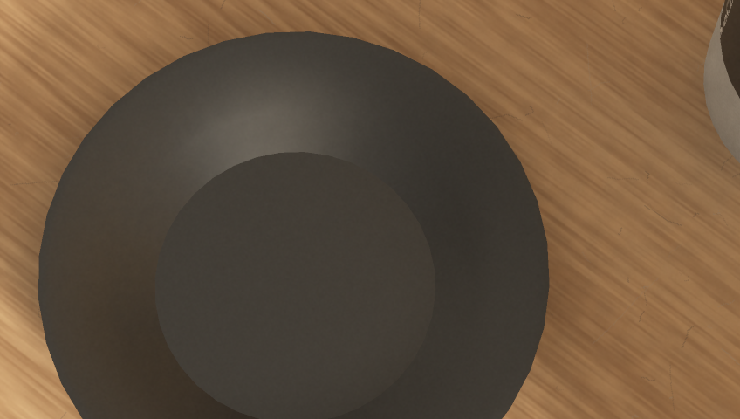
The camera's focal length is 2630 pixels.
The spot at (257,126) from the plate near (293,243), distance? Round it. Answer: The distance is about 0.04 metres.
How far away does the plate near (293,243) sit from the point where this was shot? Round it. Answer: The plate near (293,243) sits about 0.79 metres away.
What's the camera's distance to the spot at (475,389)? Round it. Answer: Roughly 0.76 metres from the viewpoint.
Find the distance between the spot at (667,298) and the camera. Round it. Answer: About 0.79 metres.
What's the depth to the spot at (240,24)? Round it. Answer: Depth: 0.81 metres.
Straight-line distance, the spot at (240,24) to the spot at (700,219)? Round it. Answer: About 0.15 metres, straight-line.
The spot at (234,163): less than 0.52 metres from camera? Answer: No
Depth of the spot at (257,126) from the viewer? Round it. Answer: 0.79 metres or so.
